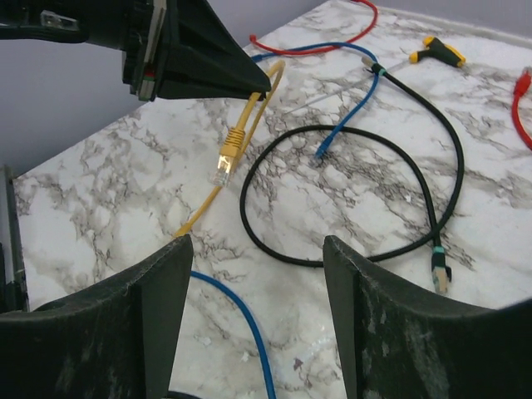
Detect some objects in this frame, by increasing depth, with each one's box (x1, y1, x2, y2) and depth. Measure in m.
- blue cable: [191, 271, 277, 399]; 0.250 m
- blue cable: [251, 42, 379, 160]; 0.393 m
- yellow black handled screwdriver: [409, 37, 466, 68]; 0.465 m
- red cable: [249, 0, 378, 56]; 0.647 m

